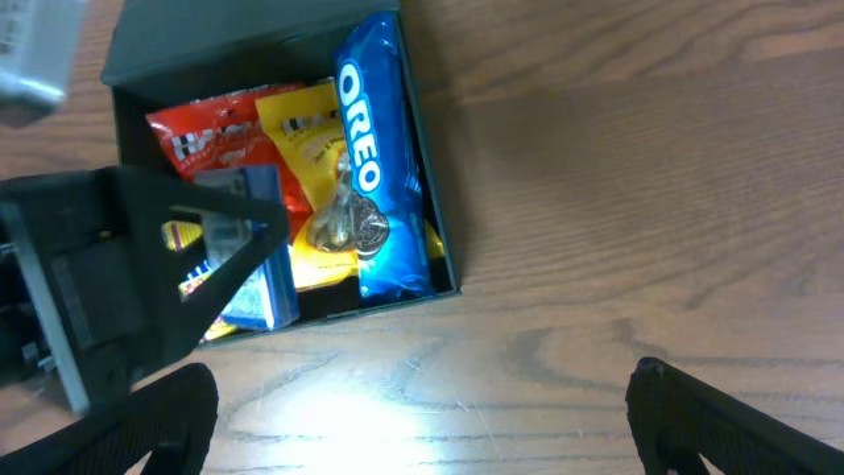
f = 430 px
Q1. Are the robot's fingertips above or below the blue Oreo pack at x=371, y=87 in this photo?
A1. The robot's fingertips appear below the blue Oreo pack at x=371, y=87 in the photo.

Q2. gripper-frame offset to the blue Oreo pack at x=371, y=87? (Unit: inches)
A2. Roughly 1.2 in to the left, 1.8 in up and 7.7 in forward.

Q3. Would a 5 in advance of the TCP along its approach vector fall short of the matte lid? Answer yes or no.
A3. Yes.

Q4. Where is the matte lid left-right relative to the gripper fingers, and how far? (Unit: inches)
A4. 6.5 in to the left to line up with the matte lid.

